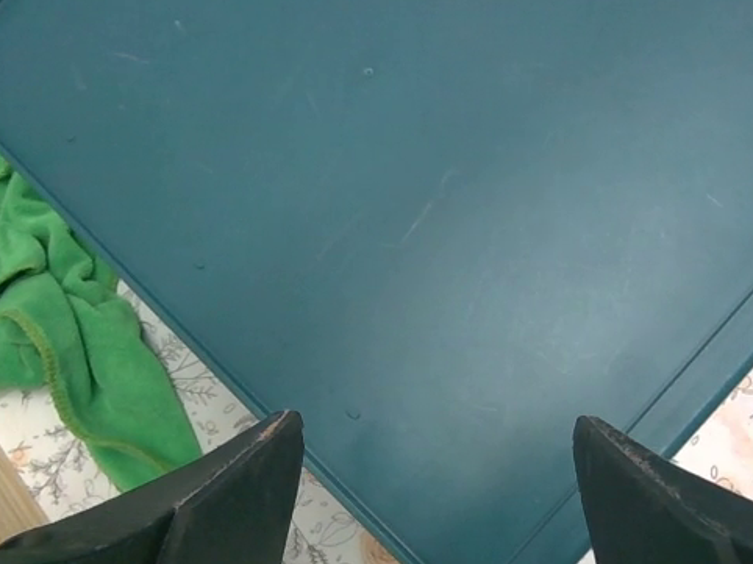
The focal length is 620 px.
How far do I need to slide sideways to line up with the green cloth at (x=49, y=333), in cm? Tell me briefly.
For the green cloth at (x=49, y=333): 22.4 centimetres to the left.
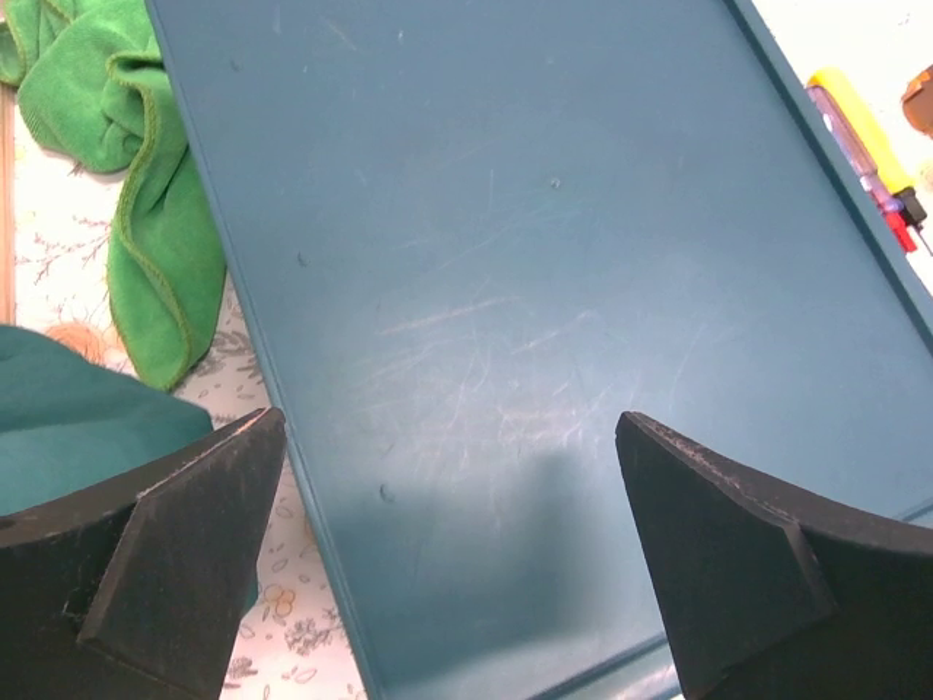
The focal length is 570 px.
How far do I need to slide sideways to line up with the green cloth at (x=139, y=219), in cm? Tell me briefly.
For the green cloth: 18.0 centimetres to the left.
